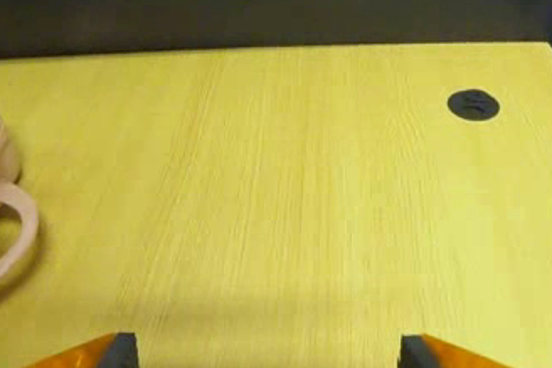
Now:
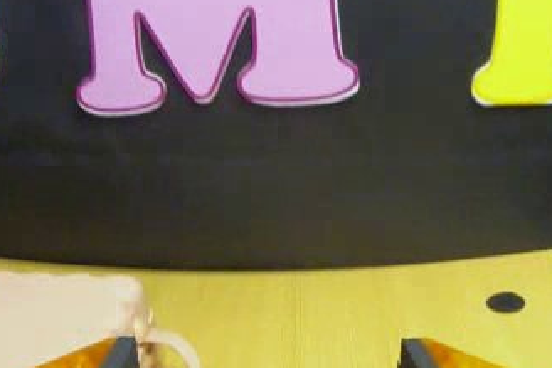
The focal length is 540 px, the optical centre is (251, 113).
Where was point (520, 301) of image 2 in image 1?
[493, 105]
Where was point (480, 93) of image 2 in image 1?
out of view
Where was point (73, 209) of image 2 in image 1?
out of view
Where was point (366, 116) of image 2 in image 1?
out of view
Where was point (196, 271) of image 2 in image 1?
[94, 60]
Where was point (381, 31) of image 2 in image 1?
out of view
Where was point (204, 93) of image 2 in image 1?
out of view
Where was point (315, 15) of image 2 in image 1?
out of view
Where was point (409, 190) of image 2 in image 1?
out of view
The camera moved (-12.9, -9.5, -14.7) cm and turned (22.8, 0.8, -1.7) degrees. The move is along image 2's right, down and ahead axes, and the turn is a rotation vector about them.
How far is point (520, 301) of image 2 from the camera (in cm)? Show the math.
Same point in image 1: (493, 105)
Lens distortion: too large to triangulate
Depth ≈ 64.8 cm
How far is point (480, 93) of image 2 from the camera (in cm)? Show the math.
Same point in image 1: out of view, so can't triangulate
Depth ≈ 66.4 cm
